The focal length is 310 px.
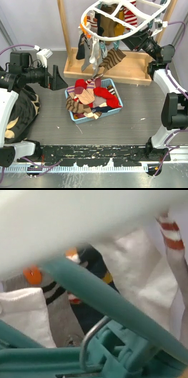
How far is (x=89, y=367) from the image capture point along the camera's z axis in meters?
0.099

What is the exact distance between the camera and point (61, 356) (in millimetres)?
96

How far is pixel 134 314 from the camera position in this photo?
8.7 centimetres

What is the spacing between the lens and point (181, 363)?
9.6cm

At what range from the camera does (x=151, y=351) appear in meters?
0.090

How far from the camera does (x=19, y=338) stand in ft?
0.348

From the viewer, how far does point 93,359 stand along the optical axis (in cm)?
9.9

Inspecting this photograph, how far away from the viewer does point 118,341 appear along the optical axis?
0.096 metres

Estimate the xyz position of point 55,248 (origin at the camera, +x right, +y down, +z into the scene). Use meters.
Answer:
(-0.007, -0.006, 0.058)

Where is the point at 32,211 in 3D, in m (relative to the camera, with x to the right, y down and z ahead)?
(-0.011, -0.013, 0.055)

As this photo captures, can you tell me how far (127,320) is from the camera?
86mm
